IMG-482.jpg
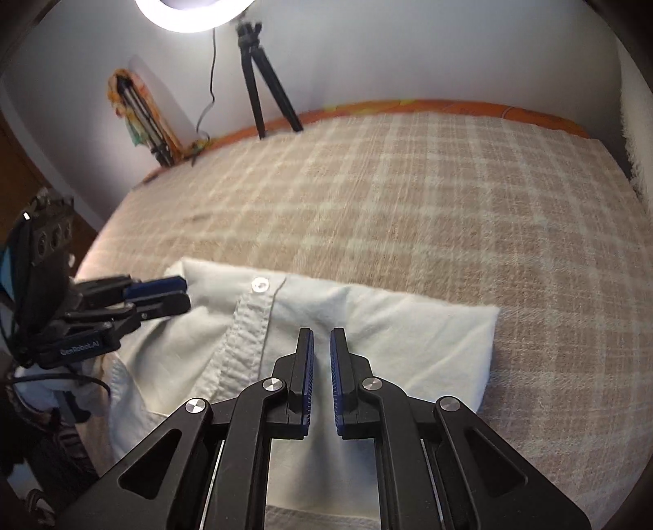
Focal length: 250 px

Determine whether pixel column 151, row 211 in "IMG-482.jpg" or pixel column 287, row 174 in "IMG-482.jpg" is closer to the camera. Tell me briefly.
Pixel column 287, row 174 in "IMG-482.jpg", I think.
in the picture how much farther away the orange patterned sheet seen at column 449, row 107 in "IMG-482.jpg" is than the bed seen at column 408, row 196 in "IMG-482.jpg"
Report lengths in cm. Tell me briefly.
Roughly 9 cm.
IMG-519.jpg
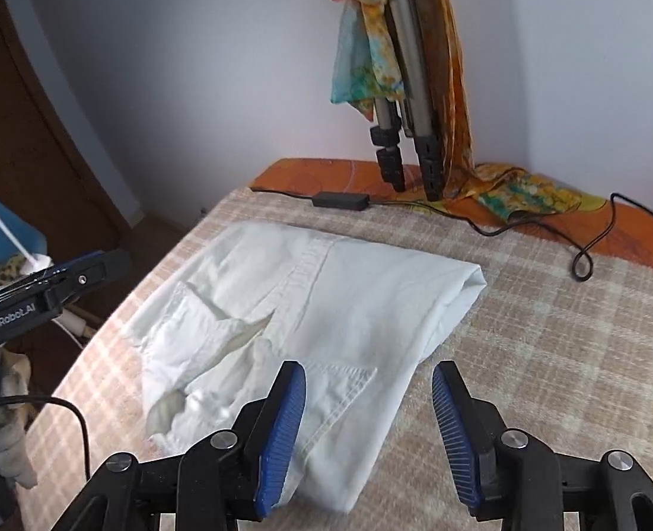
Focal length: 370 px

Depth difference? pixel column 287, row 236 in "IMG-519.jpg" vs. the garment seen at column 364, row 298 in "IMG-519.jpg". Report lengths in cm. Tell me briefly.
I'd say 9 cm.
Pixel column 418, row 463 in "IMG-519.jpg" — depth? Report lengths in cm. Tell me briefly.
Depth: 18 cm.
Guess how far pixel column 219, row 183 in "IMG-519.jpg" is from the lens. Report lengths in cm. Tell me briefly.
81 cm or so.
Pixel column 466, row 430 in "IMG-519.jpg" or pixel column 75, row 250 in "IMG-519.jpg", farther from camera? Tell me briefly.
The farther one is pixel column 75, row 250 in "IMG-519.jpg".
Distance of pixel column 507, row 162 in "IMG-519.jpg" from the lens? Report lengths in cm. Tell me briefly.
34 cm or so.
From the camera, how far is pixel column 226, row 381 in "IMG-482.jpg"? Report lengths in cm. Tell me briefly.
Looks like 13 cm.
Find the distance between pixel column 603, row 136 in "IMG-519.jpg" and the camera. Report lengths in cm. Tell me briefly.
About 25 cm.
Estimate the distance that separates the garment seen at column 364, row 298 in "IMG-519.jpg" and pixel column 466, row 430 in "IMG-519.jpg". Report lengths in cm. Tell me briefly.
About 21 cm.
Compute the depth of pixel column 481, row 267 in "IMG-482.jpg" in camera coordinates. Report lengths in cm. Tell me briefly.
I'd say 14 cm.
